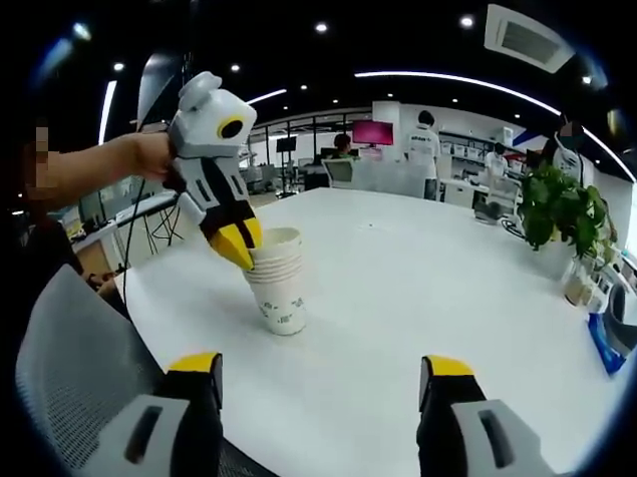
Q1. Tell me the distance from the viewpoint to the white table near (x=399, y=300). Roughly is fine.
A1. 27 cm

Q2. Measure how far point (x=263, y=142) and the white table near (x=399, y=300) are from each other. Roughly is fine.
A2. 543 cm

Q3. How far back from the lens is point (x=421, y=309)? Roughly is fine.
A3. 25 cm

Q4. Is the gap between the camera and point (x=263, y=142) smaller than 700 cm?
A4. Yes

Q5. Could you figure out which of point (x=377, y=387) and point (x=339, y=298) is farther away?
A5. Point (x=339, y=298)

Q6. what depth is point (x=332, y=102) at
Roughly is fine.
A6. 436 cm

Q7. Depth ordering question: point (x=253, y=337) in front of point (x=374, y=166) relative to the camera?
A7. Yes

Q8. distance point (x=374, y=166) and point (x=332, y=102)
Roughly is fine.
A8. 421 cm

